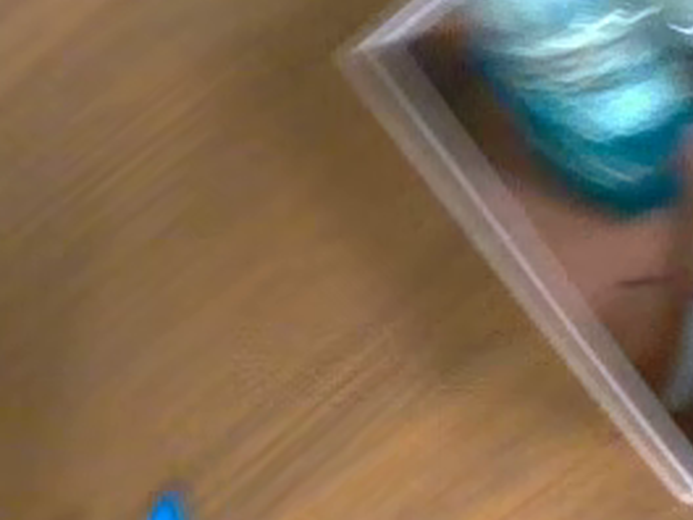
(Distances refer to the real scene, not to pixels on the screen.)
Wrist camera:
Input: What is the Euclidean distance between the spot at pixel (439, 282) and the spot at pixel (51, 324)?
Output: Around 8.1 inches.
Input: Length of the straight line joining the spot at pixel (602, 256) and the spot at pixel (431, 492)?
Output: I get 5.0 inches.
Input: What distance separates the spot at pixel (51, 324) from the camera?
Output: It's about 17.8 inches away.
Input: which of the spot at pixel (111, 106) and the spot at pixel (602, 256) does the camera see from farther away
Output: My answer is the spot at pixel (111, 106).
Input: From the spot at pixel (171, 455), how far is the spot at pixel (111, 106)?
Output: My estimate is 7.2 inches.
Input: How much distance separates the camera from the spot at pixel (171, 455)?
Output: Estimated at 16.5 inches.
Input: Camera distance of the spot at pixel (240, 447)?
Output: Approximately 16.1 inches.
